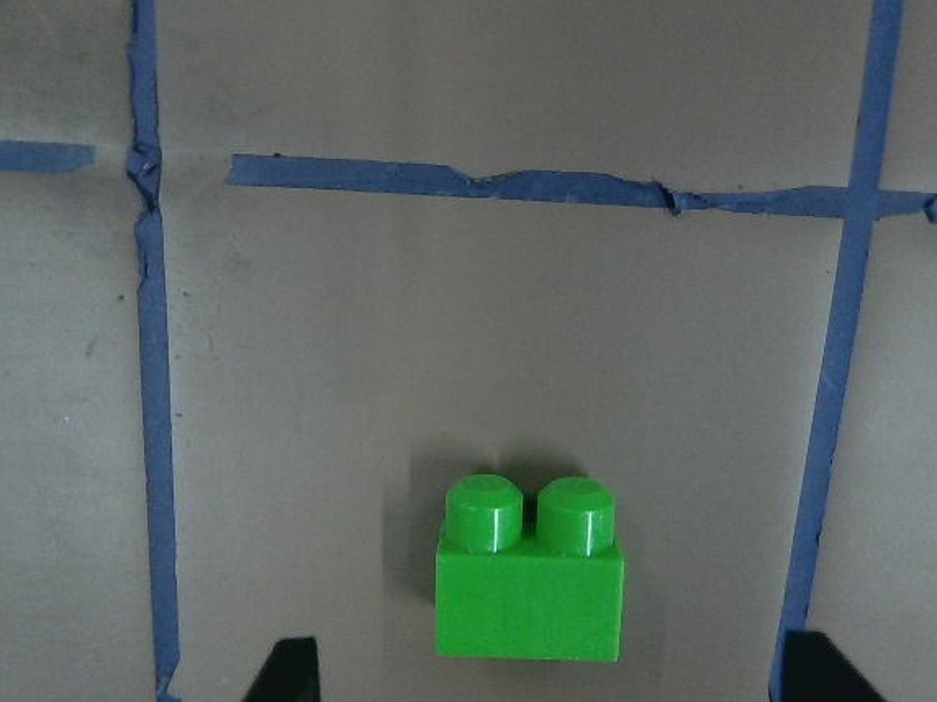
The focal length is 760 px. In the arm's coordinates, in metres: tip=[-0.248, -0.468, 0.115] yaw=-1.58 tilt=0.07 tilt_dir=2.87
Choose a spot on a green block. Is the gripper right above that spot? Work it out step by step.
Green block: pixel (525, 591)
Spot straight below the gripper: (529, 493)
Gap right in the image ≈ -0.003 m
Gap up in the image ≈ -0.029 m
Image right, in the arm's axes = (cos(yaw), sin(yaw)) = (cos(-1.58), sin(-1.58)) = (-0.009, -1.000)
Image up, in the arm's axes = (-sin(yaw), cos(yaw)) = (1.000, -0.009)
Move = gap right × image right + gap up × image up = -0.003 × (-0.009, -1.000) + (-0.029) × (1.000, -0.009) = (-0.029, 0.003) m
New position = tip + move = (-0.248, -0.468) + (-0.029, 0.003) = (-0.277, -0.465) m
Length of the move = √((-0.029)² + 0.003²) = 0.029 m
Lined up (within 0.02 m)? 0.029 ≥ 0.02, so no
